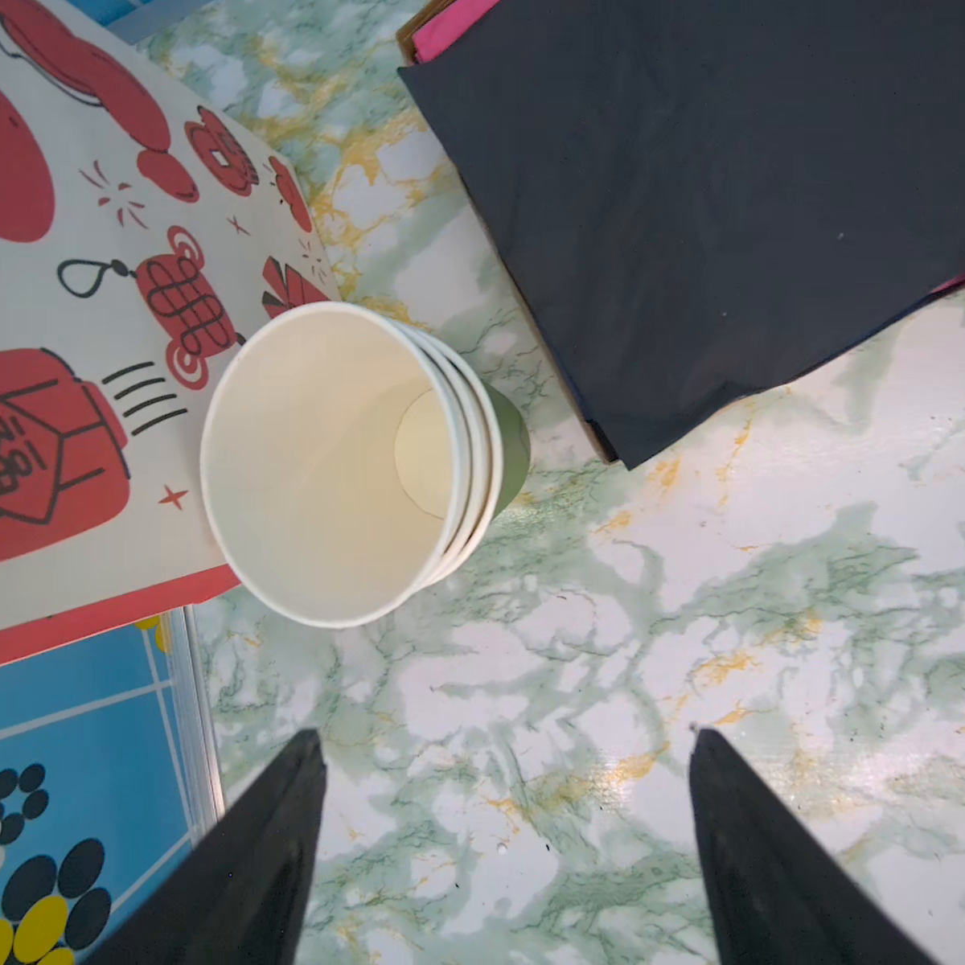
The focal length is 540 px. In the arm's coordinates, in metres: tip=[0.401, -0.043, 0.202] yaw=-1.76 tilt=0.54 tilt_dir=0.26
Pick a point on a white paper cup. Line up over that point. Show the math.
White paper cup: at (273, 464)
Where the gripper would land: (587, 562)
Gap right in the image ≈ -0.100 m
Gap up in the image ≈ 0.048 m
Image right, in the arm's axes = (cos(yaw), sin(yaw)) = (cos(-1.76), sin(-1.76)) = (-0.188, -0.982)
Image up, in the arm's axes = (-sin(yaw), cos(yaw)) = (0.982, -0.188)
Move = gap right × image right + gap up × image up = -0.100 × (-0.188, -0.982) + 0.048 × (0.982, -0.188) = (0.066, 0.089) m
Goal = tip + move = (0.401, -0.043) + (0.066, 0.089) = (0.467, 0.046) m
Distance to move = √(0.066² + 0.089²) = 0.111 m
Lined up before moving (within 0.02 m)? 0.111 ≥ 0.02, so no
